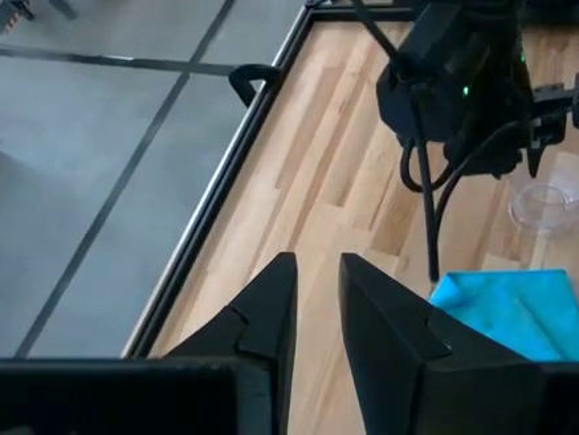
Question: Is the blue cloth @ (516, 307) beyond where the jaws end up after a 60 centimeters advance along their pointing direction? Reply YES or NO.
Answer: NO.

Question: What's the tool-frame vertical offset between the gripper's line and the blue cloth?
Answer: Down: 19.0 centimeters.

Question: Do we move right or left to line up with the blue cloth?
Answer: Right.

